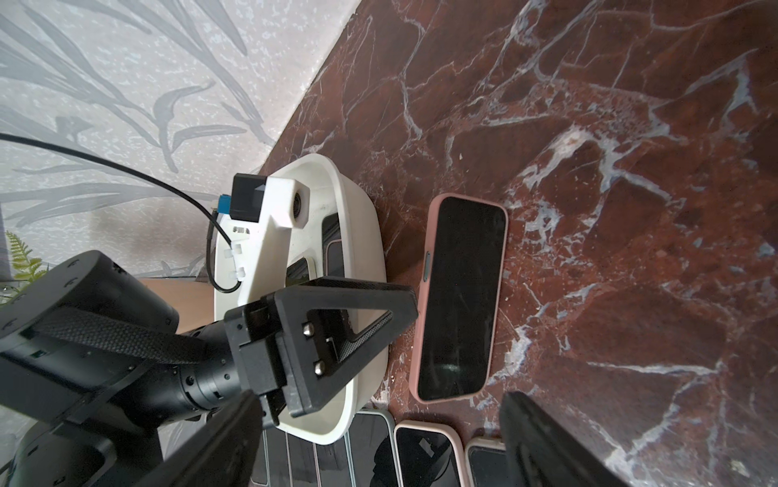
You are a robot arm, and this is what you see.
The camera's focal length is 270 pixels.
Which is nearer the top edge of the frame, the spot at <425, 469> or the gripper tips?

The gripper tips are nearer the top of the frame than the spot at <425, 469>.

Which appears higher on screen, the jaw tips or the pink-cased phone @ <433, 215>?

In the shot, the pink-cased phone @ <433, 215> appears higher than the jaw tips.

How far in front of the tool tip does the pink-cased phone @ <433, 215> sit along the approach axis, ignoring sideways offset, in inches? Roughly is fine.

Moving straight along its axis, the tool tip reaches the level of the pink-cased phone @ <433, 215> after 6 inches.

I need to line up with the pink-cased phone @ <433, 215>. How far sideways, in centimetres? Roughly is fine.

Measured sideways from the fingers, the position of the pink-cased phone @ <433, 215> is 4 centimetres to the right.

